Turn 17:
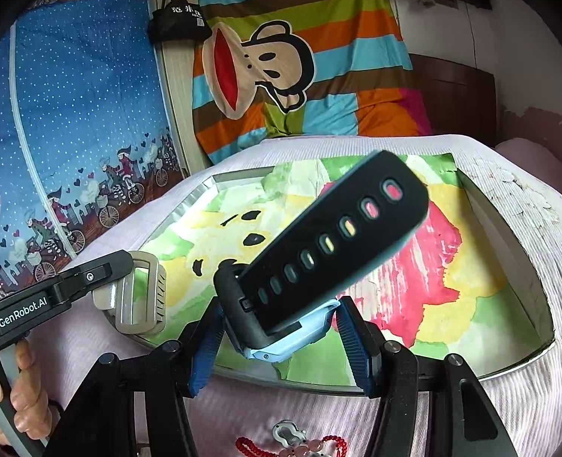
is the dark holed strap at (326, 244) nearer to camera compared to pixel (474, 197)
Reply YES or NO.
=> YES
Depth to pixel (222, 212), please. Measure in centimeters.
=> Looks like 29 cm.
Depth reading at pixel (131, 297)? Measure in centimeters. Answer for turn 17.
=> About 15 cm.
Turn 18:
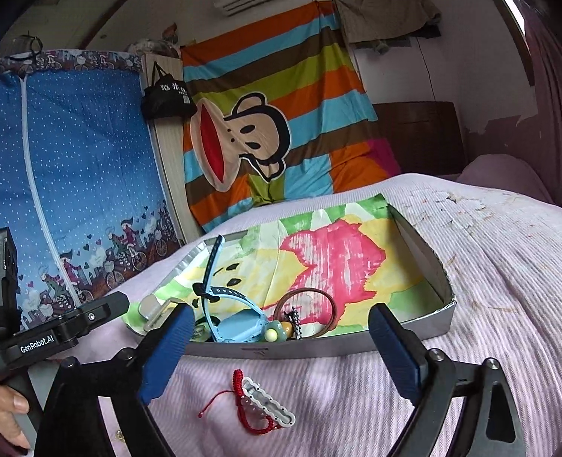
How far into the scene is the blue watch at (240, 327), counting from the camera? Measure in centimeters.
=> 20 cm or so.
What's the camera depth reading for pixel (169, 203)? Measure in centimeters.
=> 133 cm or so.
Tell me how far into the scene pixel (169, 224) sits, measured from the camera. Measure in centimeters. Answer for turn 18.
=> Depth: 128 cm.
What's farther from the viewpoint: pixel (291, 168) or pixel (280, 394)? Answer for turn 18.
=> That's pixel (291, 168).
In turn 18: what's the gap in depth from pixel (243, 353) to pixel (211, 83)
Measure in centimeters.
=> I'd say 126 cm.
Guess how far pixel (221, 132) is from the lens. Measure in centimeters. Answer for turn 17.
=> 122 cm.
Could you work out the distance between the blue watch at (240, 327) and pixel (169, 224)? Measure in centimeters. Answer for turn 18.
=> Looks like 125 cm.
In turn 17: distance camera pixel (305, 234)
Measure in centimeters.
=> About 7 cm.
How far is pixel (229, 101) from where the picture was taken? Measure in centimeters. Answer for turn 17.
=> Somewhere near 113 cm.
